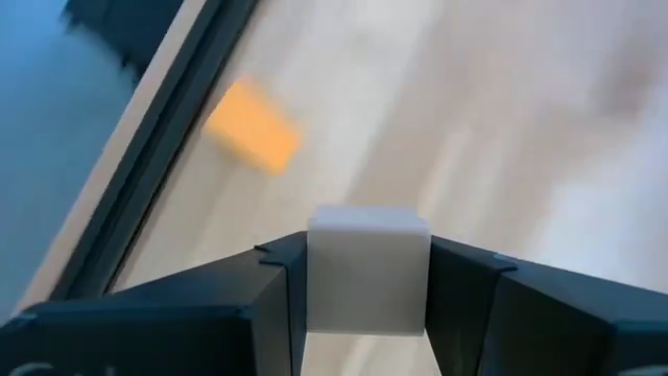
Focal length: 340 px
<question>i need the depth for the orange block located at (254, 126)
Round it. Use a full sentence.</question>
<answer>The z-distance from the camera to the orange block located at (254, 126) is 20 centimetres.</answer>
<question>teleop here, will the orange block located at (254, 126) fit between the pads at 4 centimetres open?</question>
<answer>No.</answer>
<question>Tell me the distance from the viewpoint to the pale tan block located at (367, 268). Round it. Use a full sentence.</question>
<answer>Looking through the camera, the pale tan block located at (367, 268) is about 9 centimetres away.</answer>
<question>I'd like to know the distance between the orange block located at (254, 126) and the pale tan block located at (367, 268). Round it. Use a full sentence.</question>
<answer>Going straight from the orange block located at (254, 126) to the pale tan block located at (367, 268) covers 13 centimetres.</answer>
